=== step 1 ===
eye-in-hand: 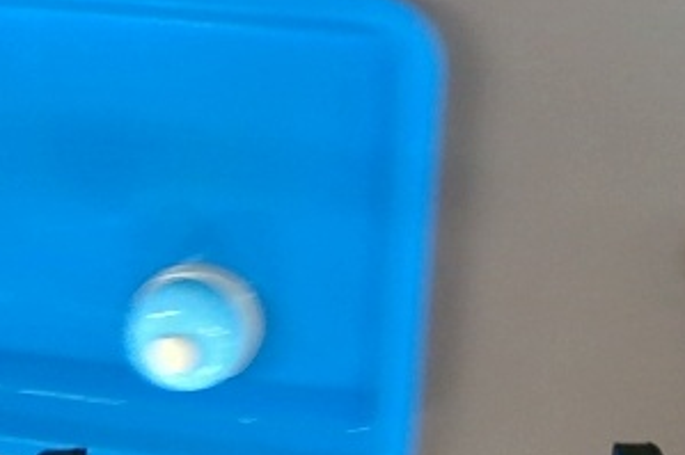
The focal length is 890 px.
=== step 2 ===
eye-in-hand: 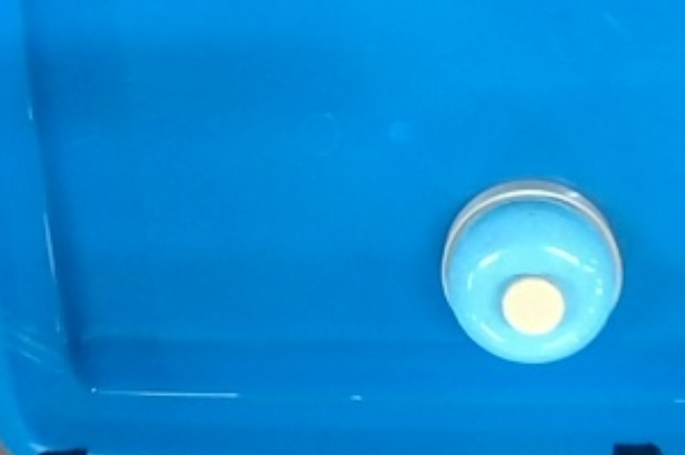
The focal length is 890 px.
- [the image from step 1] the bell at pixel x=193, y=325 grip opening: 2.7 inches
